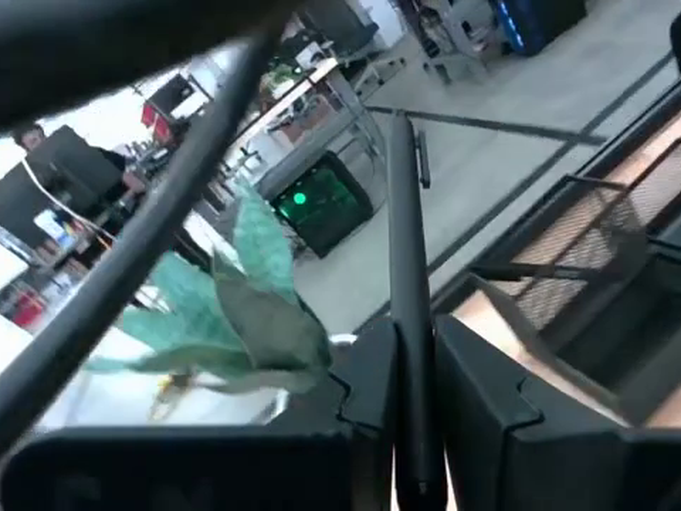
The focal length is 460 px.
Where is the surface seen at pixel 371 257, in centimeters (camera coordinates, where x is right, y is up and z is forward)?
(17.3, -1.2, 252.7)

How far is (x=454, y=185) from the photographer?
8.251 feet

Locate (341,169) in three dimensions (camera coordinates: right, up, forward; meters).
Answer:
(0.011, 0.514, 2.775)

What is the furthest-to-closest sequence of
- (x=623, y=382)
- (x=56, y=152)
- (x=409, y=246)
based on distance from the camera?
1. (x=56, y=152)
2. (x=623, y=382)
3. (x=409, y=246)

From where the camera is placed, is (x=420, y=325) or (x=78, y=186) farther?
(x=78, y=186)

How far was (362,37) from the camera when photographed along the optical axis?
4.682 m

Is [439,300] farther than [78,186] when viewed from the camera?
No

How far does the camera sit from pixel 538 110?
8.370 ft

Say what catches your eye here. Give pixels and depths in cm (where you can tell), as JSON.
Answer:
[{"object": "organizer", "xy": [657, 270], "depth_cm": 30.0}, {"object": "pen", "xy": [402, 213]}]

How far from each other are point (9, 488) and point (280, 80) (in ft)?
10.351

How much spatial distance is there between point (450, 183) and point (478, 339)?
2572 millimetres

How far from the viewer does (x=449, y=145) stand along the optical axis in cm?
293.7

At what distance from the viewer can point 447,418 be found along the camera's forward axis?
8.9cm

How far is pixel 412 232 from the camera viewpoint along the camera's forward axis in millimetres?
116

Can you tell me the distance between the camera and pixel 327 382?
7.3 cm

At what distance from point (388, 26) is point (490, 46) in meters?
1.402

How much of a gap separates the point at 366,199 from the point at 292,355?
2.564 metres

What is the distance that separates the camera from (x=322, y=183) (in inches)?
109.54
